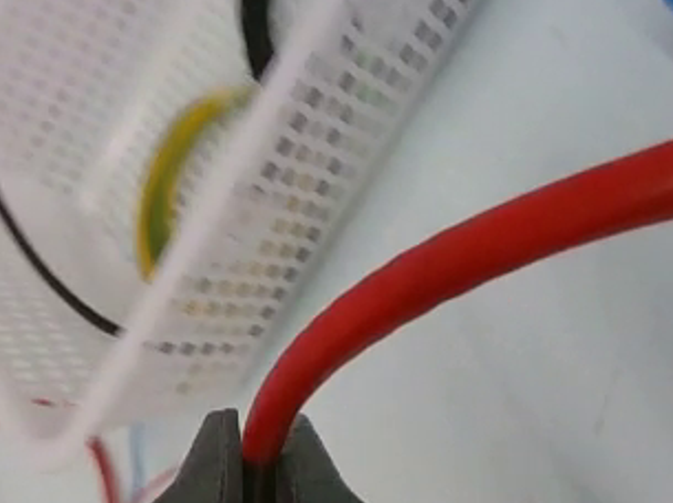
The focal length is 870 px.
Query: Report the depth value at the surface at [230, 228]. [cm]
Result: I'd say 31.8 centimeters.
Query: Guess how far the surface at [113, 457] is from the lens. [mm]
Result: The depth is 473 millimeters.
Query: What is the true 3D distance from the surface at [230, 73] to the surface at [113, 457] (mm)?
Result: About 223 millimeters apart.
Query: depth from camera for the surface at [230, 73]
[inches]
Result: About 18.8 inches.
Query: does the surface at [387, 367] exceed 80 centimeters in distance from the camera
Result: No
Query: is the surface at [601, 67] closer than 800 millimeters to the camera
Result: Yes
